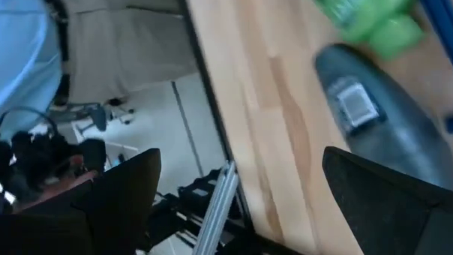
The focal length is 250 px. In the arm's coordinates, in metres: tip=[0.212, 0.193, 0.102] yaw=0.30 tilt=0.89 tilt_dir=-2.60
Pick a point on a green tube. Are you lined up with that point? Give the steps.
Green tube: pixel (361, 12)
Where the gripper would land if lowered vertically: (346, 103)
Offset right in the picture ≈ -0.007 m (measured in the arm's xy plane; from this camera angle, the point appears right of the landing spot)
Offset up in the picture ≈ 0.053 m
Picture right, in the arm's axes = (cos(yaw), sin(yaw)) = (cos(0.30), sin(0.30)) = (0.955, 0.296)
Picture up, in the arm's axes = (-sin(yaw), cos(yaw)) = (-0.296, 0.955)
Move = offset right × picture right + offset up × picture up = -0.007 × (0.955, 0.296) + 0.053 × (-0.296, 0.955) = (-0.022, 0.049) m
Goal = tip + move = (0.212, 0.193) + (-0.022, 0.049) = (0.190, 0.242) m
Distance to move = √((-0.022)² + 0.049²) = 0.054 m
Lined up (within 0.02 m)? 0.054 ≥ 0.02, so no
